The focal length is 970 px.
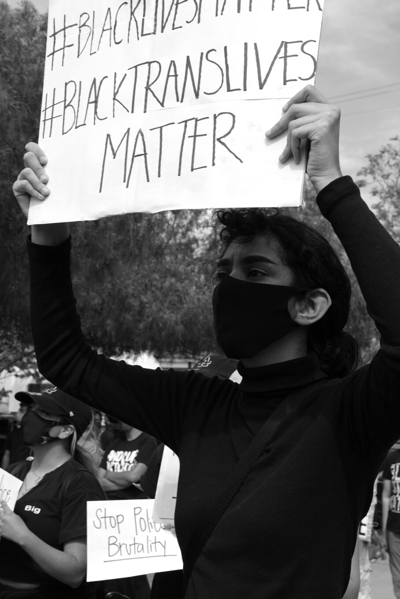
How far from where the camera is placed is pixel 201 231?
1745cm

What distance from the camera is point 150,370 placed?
2401 mm

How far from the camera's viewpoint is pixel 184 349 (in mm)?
18345

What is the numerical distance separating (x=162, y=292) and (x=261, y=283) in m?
14.2

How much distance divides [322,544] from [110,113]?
123cm

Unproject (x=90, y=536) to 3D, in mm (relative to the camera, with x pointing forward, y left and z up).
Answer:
(3849, 435, -940)

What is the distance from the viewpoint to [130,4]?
2.55 meters

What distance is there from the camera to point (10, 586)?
12.6 feet

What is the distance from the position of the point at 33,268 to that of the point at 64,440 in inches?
70.0

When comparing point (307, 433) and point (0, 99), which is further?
point (0, 99)

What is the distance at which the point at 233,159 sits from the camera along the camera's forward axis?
2145mm

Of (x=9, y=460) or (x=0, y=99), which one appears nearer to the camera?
(x=0, y=99)

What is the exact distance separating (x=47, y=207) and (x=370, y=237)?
0.94m

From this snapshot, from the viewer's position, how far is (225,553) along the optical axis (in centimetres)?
191

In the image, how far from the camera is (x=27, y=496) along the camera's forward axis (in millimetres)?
4002

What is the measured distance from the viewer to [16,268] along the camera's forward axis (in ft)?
30.0

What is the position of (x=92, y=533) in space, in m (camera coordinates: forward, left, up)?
(3.86, 0.43, -0.93)

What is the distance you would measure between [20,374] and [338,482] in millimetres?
46092

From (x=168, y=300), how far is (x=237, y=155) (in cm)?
1433

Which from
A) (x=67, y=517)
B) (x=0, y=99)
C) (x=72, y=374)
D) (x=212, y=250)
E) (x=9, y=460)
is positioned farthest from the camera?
(x=212, y=250)

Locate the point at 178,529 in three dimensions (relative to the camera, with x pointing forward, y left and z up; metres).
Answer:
(2.04, 0.05, -0.49)

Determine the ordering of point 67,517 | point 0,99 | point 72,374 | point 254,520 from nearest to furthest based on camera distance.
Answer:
point 254,520 → point 72,374 → point 67,517 → point 0,99
